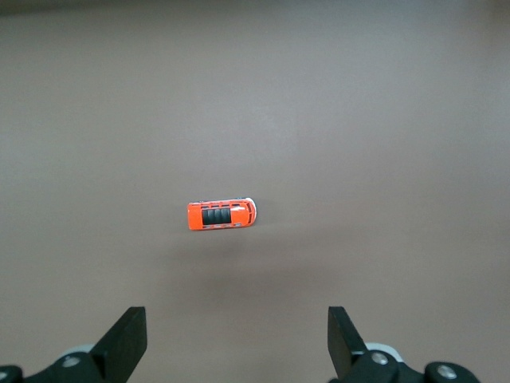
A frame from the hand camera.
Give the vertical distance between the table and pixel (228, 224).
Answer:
37 millimetres
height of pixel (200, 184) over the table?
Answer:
0 millimetres
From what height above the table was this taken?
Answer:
577 millimetres
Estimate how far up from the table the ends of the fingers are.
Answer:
419 millimetres
